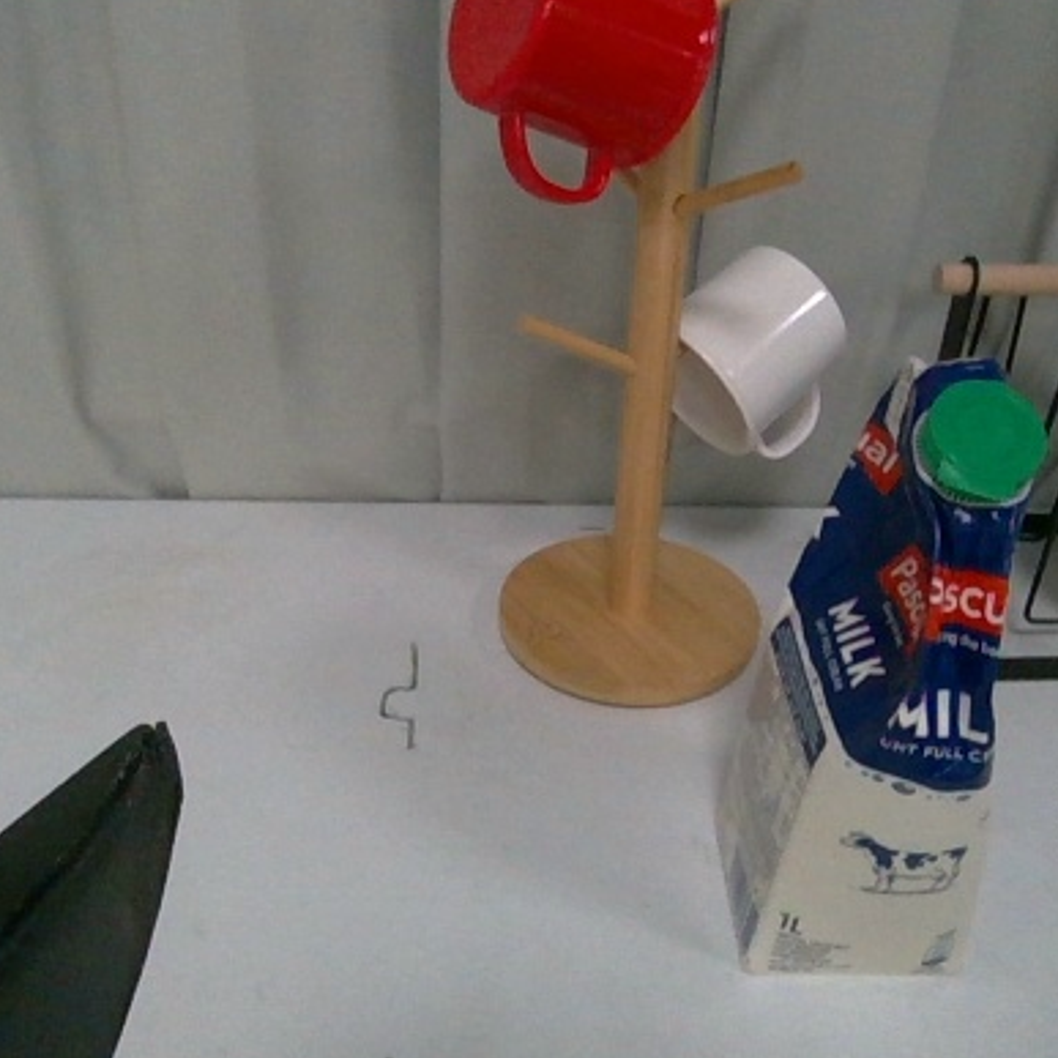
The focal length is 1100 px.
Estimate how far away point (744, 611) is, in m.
0.529
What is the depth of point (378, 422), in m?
0.584
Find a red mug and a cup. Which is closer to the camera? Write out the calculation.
Red mug: at (580, 39), depth ≈ 34.5 cm
Cup: at (764, 326), depth ≈ 46.0 cm
Compare the depths: 34.5 < 46.0
Answer: red mug
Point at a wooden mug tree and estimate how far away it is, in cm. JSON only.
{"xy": [630, 619], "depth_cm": 51.8}
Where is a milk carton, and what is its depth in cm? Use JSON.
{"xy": [854, 805], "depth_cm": 31.3}
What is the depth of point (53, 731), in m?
0.468
